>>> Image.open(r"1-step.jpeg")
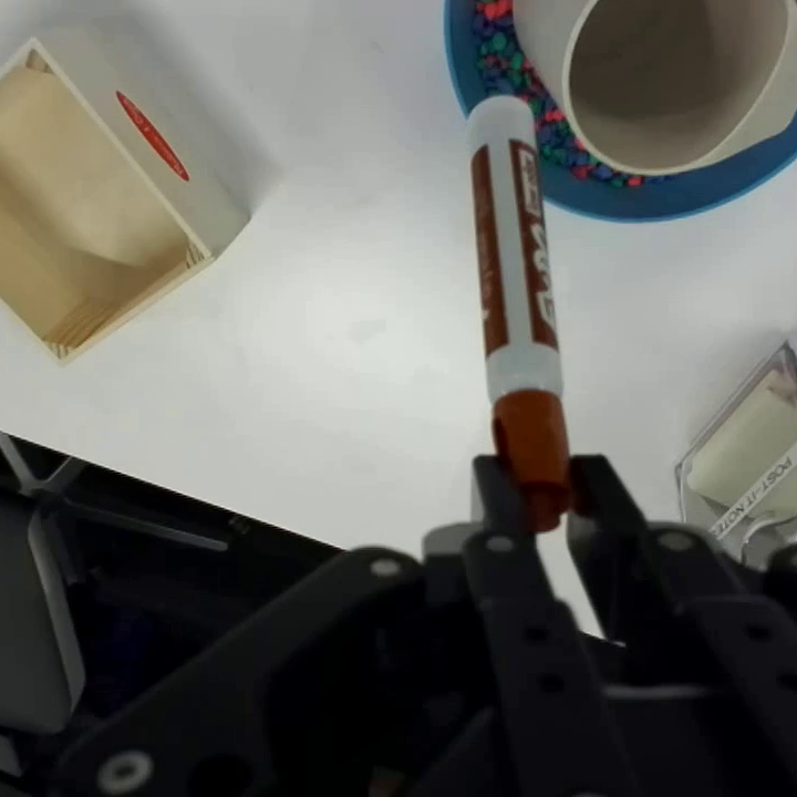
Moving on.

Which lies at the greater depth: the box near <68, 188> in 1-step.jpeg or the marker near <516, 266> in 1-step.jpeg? box
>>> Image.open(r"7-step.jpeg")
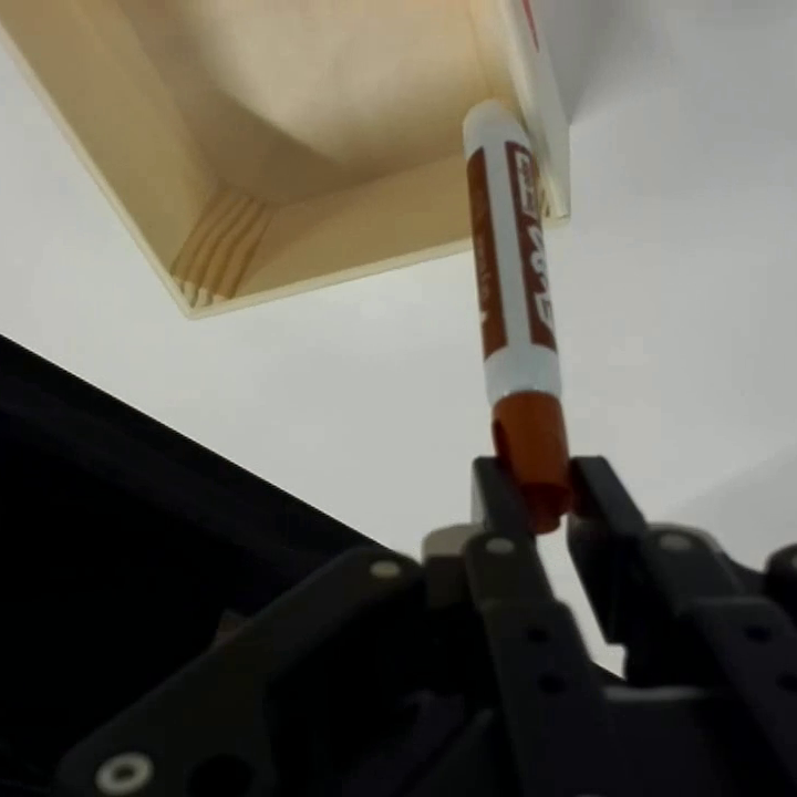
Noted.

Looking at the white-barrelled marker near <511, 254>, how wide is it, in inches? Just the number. 0.6
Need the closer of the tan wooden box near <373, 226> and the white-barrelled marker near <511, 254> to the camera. white-barrelled marker
